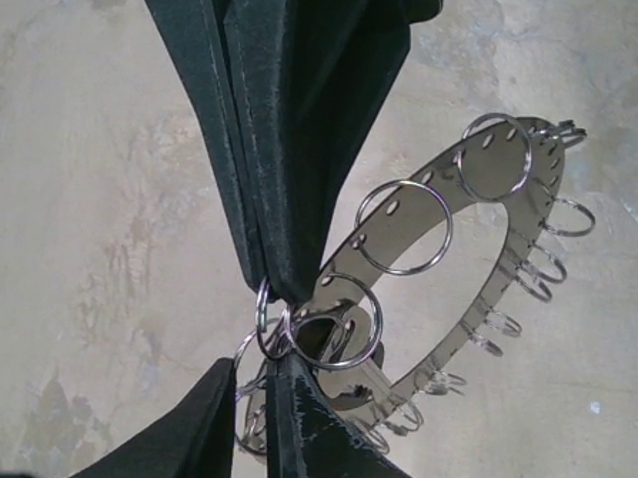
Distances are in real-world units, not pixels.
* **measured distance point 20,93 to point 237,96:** 47.3 cm
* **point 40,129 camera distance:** 49.3 cm
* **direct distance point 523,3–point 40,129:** 37.2 cm
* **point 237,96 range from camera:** 11.9 cm
